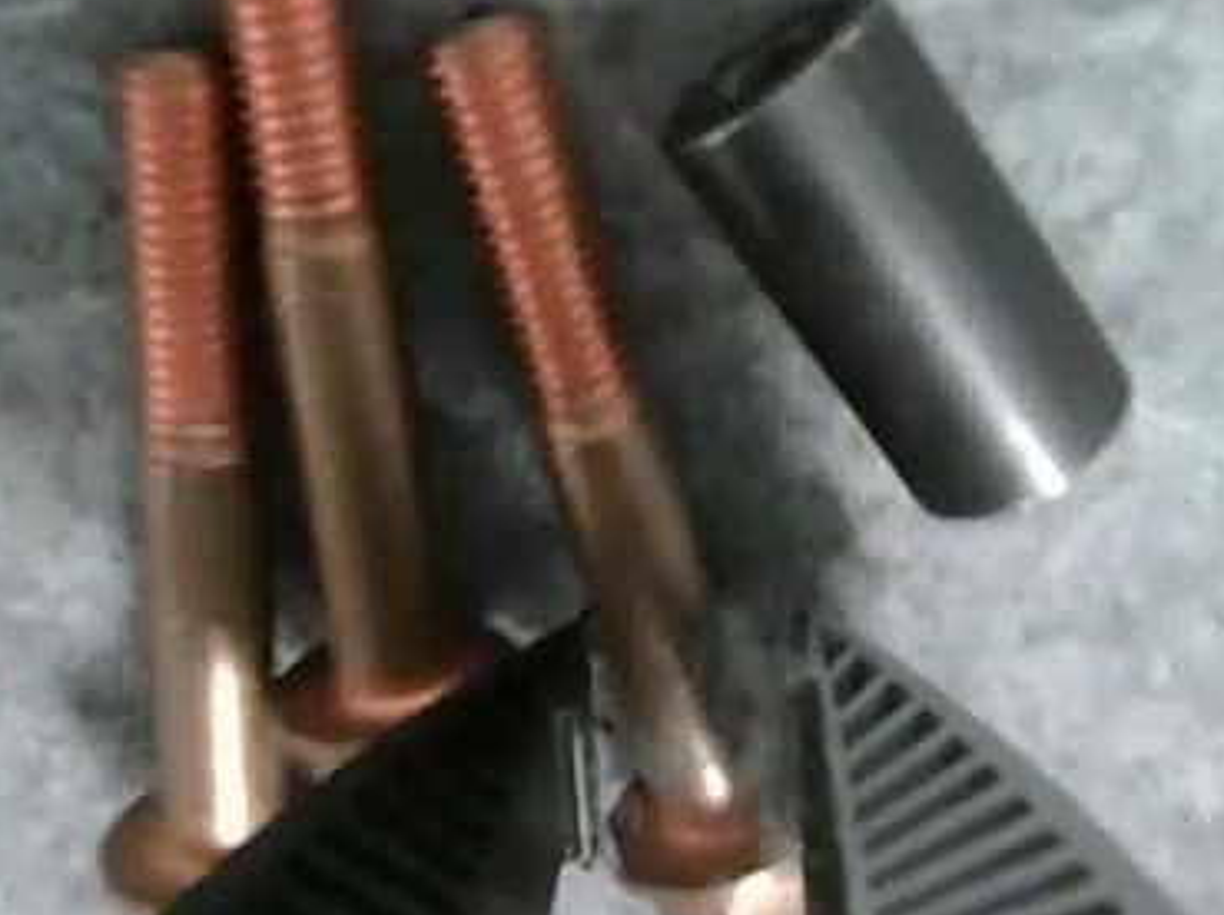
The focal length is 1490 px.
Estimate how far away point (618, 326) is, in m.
0.113
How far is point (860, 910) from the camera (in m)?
0.094
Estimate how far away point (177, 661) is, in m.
0.118
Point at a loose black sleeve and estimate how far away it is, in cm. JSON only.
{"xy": [900, 253], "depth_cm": 9.9}
